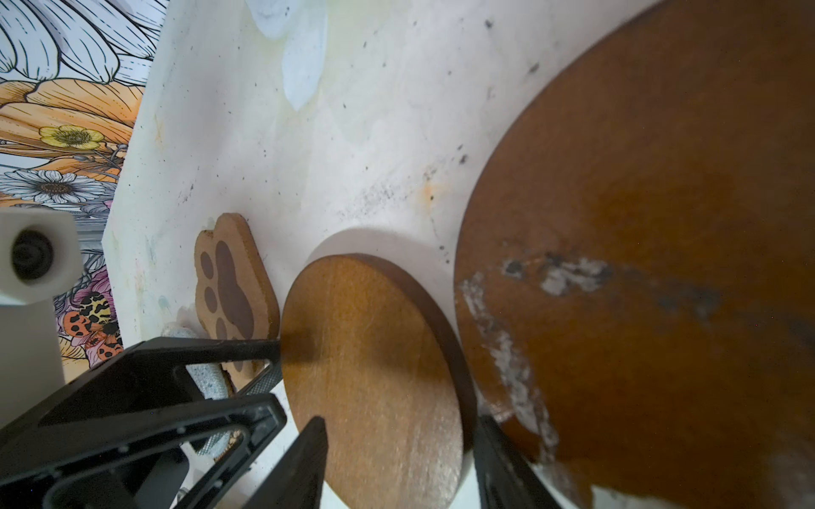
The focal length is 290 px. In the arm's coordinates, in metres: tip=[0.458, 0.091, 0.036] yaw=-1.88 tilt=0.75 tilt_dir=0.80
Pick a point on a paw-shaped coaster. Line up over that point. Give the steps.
Paw-shaped coaster: at (236, 301)
Where the gripper would land: (411, 419)
Gap right in the picture ≈ -0.153 m
Gap up in the picture ≈ 0.014 m
Picture right, in the arm's axes = (cos(yaw), sin(yaw)) = (cos(-1.88), sin(-1.88)) = (-0.304, -0.953)
Picture up, in the arm's axes = (-sin(yaw), cos(yaw)) = (0.953, -0.304)
Move = gap right * picture right + gap up * picture up = -0.153 * (-0.304, -0.953) + 0.014 * (0.953, -0.304) = (0.060, 0.142) m
Target = tip + move = (0.458, 0.091) + (0.060, 0.142) = (0.518, 0.233) m
Length of the move = sqrt(0.060^2 + 0.142^2) = 0.154 m
Lined up before the move (within 0.02 m)? 0.154 >= 0.02, so no
